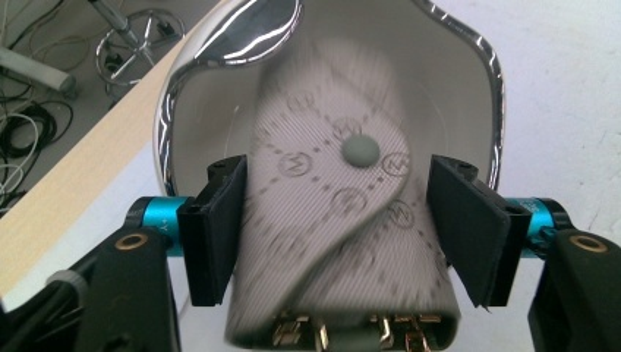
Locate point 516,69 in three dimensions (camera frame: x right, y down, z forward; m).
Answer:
(0.142, -0.073, 0.218)

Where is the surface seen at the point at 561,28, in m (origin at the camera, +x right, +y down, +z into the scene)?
(0.179, -0.105, 0.225)

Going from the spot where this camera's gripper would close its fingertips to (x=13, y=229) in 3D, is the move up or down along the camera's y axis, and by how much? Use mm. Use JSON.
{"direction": "down", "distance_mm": 32}

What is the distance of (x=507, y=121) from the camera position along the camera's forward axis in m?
0.203

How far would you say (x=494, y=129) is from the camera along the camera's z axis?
0.117 m

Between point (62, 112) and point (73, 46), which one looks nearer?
point (62, 112)

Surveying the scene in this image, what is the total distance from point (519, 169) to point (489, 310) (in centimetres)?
8.5

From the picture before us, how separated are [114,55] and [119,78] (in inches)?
4.53

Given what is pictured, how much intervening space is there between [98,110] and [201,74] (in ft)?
4.072

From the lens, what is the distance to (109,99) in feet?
3.649

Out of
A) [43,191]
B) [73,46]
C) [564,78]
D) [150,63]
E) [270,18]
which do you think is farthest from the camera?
[73,46]

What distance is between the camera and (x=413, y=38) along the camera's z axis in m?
0.112

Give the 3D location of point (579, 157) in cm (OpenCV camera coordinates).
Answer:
(15.9, -1.1, 18.7)

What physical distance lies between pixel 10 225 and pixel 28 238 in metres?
0.030

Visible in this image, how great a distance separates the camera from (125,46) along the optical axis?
1.086 metres

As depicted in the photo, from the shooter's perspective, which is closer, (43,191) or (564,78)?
(564,78)

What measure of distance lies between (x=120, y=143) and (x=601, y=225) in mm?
319

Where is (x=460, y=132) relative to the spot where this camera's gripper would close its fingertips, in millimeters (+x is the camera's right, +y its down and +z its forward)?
(45, -23, 1)

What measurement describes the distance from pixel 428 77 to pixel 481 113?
2.5cm

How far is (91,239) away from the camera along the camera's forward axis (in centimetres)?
21.0

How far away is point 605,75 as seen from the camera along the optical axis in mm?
206

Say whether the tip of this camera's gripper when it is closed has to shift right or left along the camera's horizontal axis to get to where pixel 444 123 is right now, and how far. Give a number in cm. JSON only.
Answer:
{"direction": "right", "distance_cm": 4.0}

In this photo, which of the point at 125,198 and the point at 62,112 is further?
the point at 62,112

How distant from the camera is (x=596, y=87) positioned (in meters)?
0.204

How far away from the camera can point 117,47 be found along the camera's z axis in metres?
1.104

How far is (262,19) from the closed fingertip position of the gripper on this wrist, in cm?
6.3

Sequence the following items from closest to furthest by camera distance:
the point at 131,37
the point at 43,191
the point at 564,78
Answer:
the point at 564,78
the point at 43,191
the point at 131,37
